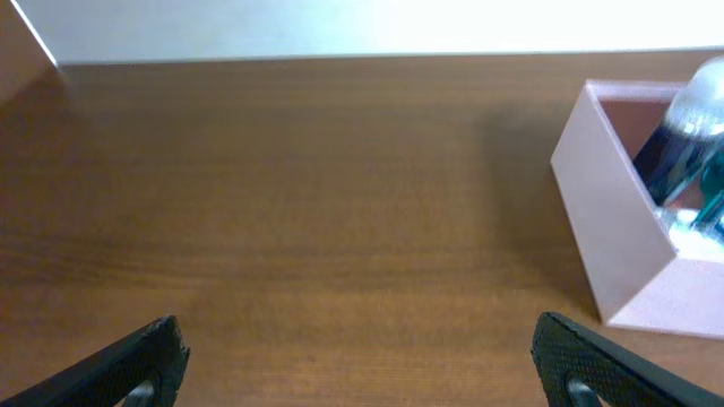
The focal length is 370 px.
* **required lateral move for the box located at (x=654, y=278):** right
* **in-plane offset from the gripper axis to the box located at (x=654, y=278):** 17.8 centimeters right and 6.7 centimeters down
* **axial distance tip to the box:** 11.0 centimeters
